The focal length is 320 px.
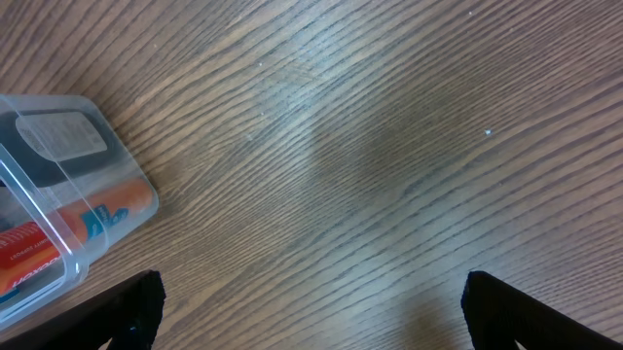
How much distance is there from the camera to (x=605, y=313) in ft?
0.78

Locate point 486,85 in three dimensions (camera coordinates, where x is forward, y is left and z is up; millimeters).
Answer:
(207, -117, 59)

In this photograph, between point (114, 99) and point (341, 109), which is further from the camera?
point (114, 99)

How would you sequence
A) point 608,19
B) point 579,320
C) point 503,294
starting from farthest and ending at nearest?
1. point 579,320
2. point 608,19
3. point 503,294

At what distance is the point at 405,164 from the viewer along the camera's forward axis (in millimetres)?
230

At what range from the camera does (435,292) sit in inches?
9.98

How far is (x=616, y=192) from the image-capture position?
8.39 inches

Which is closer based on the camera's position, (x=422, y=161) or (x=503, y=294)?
(x=503, y=294)

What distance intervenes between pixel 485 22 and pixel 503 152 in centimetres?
8.6

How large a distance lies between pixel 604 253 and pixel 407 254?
13.7 centimetres

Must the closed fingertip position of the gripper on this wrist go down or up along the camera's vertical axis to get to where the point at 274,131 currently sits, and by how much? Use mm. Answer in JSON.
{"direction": "up", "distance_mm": 66}

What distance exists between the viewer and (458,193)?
0.753 ft

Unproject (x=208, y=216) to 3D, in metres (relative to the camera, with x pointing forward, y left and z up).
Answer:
(0.265, 0.084, -0.036)

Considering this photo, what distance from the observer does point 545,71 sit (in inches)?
7.87

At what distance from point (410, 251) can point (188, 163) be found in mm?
190

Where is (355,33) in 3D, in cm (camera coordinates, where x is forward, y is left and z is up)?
(21.0, -3.2, 9.4)

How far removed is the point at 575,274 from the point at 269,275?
9.32 inches

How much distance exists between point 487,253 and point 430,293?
0.178 ft

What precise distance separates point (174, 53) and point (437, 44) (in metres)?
0.18

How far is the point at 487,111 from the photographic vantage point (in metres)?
0.21

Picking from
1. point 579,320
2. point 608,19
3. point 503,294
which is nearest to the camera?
point 503,294

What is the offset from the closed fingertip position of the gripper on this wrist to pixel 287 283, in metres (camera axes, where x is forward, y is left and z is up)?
(0.177, 0.018, -0.060)

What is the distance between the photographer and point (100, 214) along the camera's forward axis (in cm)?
20.8

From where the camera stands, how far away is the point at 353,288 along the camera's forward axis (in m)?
0.26

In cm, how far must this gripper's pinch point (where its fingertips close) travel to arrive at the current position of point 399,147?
15.7

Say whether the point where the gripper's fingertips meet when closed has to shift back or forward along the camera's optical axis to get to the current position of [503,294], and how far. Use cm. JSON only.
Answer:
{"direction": "back", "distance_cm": 1.9}

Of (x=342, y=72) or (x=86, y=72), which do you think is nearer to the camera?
(x=342, y=72)
